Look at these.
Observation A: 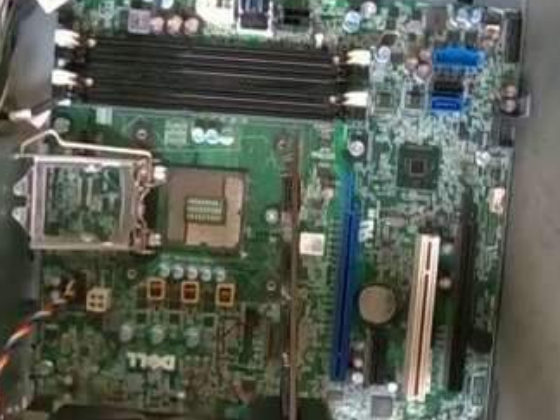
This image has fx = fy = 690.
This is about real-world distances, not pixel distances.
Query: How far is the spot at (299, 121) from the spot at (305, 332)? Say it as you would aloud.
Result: Eleven centimetres
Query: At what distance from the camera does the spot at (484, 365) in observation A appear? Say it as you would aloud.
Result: Thirty-seven centimetres
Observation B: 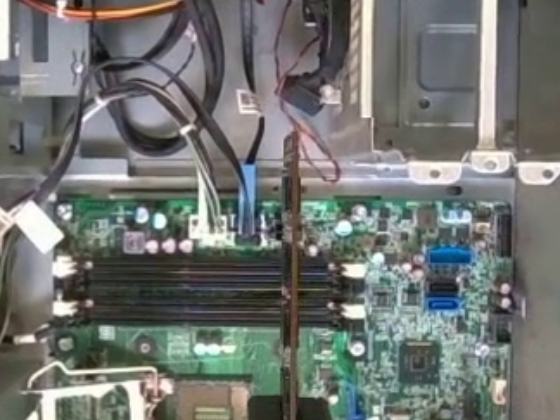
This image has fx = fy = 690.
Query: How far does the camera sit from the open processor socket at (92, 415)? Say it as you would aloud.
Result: Thirty-seven centimetres
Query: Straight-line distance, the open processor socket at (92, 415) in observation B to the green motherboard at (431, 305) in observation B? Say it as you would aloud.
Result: Nineteen centimetres
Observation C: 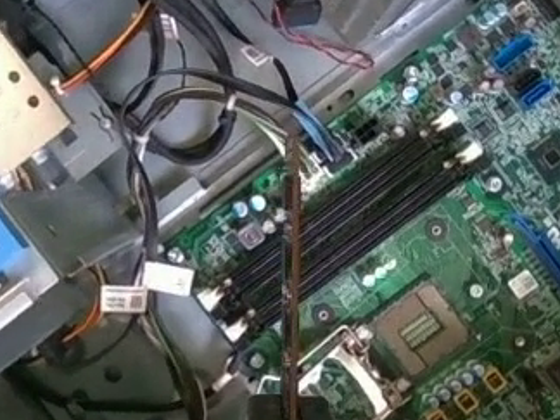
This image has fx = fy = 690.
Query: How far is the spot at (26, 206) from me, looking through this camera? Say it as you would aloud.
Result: Twenty-three centimetres
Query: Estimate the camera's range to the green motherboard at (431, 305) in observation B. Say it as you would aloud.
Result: Thirty-six centimetres
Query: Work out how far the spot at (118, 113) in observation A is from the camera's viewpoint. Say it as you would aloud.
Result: Thirty-six centimetres
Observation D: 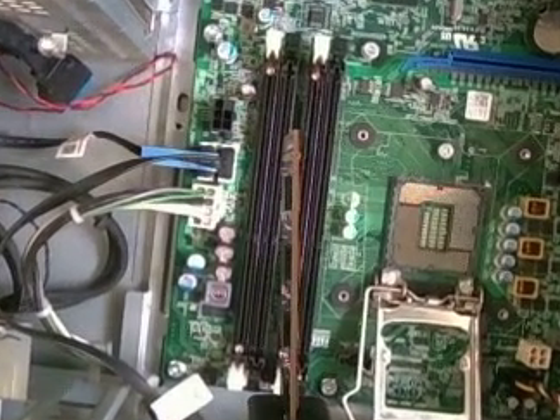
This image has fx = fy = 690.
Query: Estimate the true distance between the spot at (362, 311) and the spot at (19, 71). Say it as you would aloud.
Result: Twenty centimetres
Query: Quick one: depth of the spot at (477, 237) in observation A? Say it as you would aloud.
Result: Thirty-six centimetres
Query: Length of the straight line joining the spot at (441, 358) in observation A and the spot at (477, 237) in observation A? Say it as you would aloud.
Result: Seven centimetres
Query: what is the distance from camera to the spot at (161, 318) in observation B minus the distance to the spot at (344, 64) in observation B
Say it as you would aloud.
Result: Seven centimetres
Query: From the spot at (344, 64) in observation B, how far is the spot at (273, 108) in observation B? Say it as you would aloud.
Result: Eight centimetres
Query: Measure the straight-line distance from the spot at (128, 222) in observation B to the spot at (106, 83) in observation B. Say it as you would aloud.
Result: Seven centimetres
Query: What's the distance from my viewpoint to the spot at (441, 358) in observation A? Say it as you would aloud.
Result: Thirty-seven centimetres
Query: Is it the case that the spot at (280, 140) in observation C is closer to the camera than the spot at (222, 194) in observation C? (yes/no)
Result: Yes
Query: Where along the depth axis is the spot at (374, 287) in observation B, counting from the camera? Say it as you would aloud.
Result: Thirty-six centimetres
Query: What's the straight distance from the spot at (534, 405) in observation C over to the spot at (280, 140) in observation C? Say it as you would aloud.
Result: Twenty centimetres
